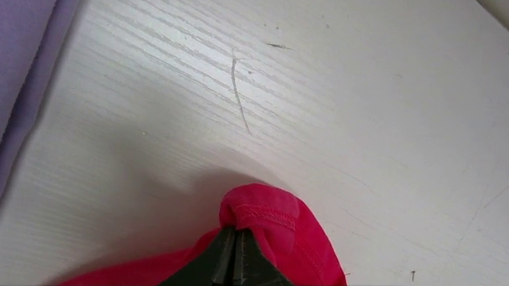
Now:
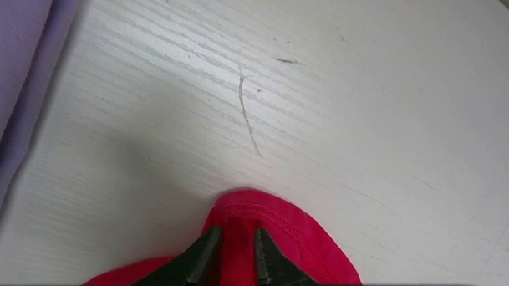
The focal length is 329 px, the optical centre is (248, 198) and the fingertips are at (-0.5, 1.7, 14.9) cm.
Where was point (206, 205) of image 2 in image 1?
[199, 178]
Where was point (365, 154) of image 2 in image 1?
[348, 135]
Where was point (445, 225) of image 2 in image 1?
[422, 205]
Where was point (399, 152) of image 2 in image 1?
[380, 134]
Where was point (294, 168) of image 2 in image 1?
[281, 146]
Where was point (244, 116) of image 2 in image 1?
[236, 96]
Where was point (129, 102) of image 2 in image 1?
[129, 80]
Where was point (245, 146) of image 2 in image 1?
[236, 124]
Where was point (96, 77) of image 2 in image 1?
[99, 55]
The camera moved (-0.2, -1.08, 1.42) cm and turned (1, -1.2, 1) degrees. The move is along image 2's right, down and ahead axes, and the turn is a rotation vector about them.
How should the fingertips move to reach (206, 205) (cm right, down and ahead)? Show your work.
In image 1: (199, 178)
Lens distortion: small
Corrected for the turn = (199, 178) rotated by (-1, 1.2, -1) degrees = (206, 185)
Parallax in y = 185 − 205 = -20 px
Pixels from centre = 185 − 198 = -13 px
Depth = (focal length × move down − pixels from centre × move ahead) ÷ parallax = (329 × (-1.08) − (-13) × 1.42) ÷ (-20) = (-355.32 − (-18.46)) ÷ (-20) = -336.86 ÷ (-20) = 16.8 cm
Right of the camera = (x − centre x) × depth ÷ focal length = (206 − 248) × 16.8 ÷ 329 = -2.1 cm
Down from the camera = (y − centre y) × depth ÷ focal length = (205 − 198) × 16.8 ÷ 329 = 0.4 cm
From the fingertips = (right, down, depth) − fingertips = (-2.1, 0.4, 16.8) − (-0.5, 1.7, 14.9) = (-1.6, -1.3, 1.9) cm
Would closing now pinch that exact spot? no
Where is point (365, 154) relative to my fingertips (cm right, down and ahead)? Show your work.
In image 1: (348, 135)
Lens distortion: small
Corrected for the turn = (348, 135) rotated by (-1, 1.2, -1) degrees = (354, 139)
Parallax in y = 139 − 154 = -15 px
Pixels from centre = 139 − 198 = -59 px
Depth = (focal length × move down − pixels from centre × move ahead) ÷ parallax = (329 × (-1.08) − (-59) × 1.42) ÷ (-15) = (-355.32 − (-83.78)) ÷ (-15) = -271.54 ÷ (-15) = 18.1 cm
Right of the camera = (x − centre x) × depth ÷ focal length = (365 − 248) × 18.1 ÷ 329 = 6.4 cm
Down from the camera = (y − centre y) × depth ÷ focal length = (154 − 198) × 18.1 ÷ 329 = -2.4 cm
From the fingertips = (right, down, depth) − fingertips = (6.4, -2.4, 18.1) − (-0.5, 1.7, 14.9) = (6.9, -4.1, 3.2) cm
Would closing now pinch that exact spot? no
